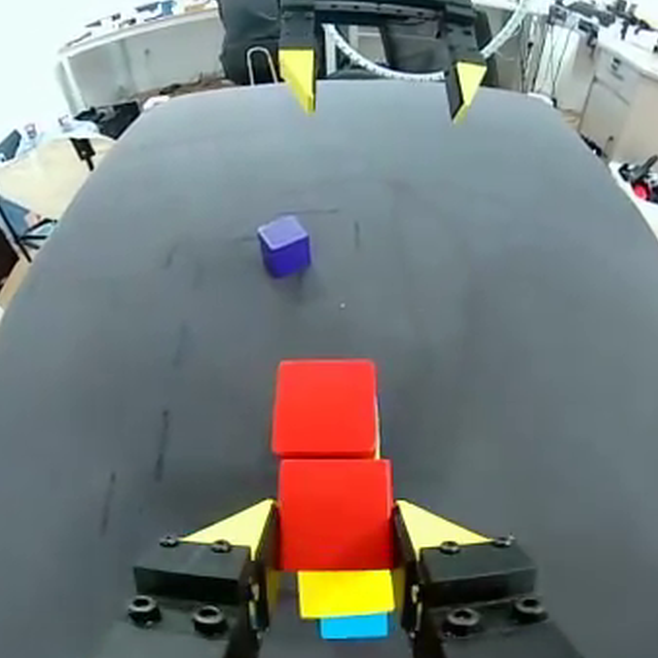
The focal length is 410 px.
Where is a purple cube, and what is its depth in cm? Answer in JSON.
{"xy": [283, 236], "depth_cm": 29.4}
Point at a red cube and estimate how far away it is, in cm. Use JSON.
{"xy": [335, 503], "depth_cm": 10.2}
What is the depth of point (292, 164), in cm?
40.7
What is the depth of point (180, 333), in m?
0.286
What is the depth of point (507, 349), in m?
0.270
